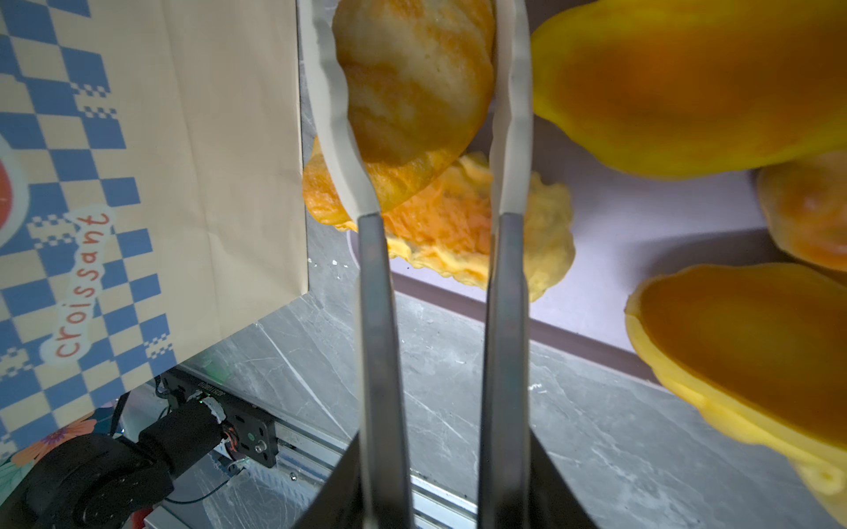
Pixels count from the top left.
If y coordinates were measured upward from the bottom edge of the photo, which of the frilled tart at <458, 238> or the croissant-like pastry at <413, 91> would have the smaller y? The frilled tart
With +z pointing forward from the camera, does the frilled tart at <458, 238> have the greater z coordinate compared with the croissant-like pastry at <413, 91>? Yes
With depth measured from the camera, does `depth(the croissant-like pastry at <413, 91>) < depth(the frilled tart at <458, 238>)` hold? Yes
